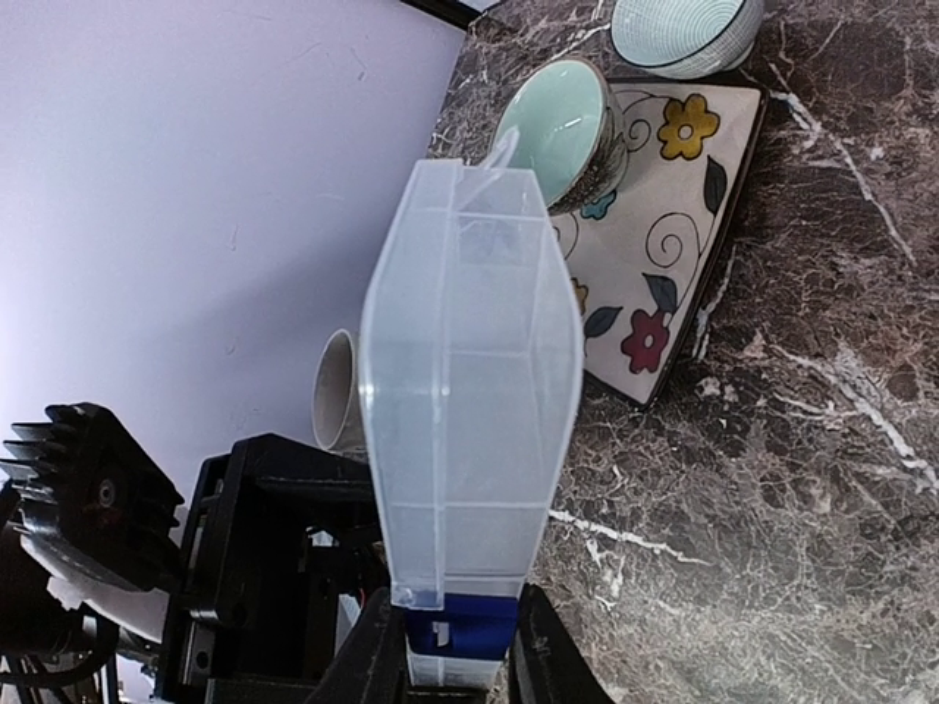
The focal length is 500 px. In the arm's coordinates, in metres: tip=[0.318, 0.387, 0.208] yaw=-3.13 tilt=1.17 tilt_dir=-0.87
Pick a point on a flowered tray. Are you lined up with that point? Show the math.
Flowered tray: at (640, 248)
Spot straight below the gripper: (796, 534)
Offset right in the picture ~ -0.067 m
Offset up in the picture ~ 0.184 m
Picture right, in the arm's axes = (cos(yaw), sin(yaw)) = (cos(-3.13), sin(-3.13)) = (-1.000, -0.012)
Picture up, in the arm's axes = (-sin(yaw), cos(yaw)) = (0.012, -1.000)
Move = offset right * picture right + offset up * picture up = -0.067 * (-1.000, -0.012) + 0.184 * (0.012, -1.000) = (0.069, -0.183) m
Goal = tip + move = (0.318, 0.387) + (0.069, -0.183) = (0.387, 0.204) m
Distance to move = sqrt(0.069**2 + (-0.183)**2) = 0.196 m
Lined up (within 0.02 m)? 0.196 >= 0.02, so no
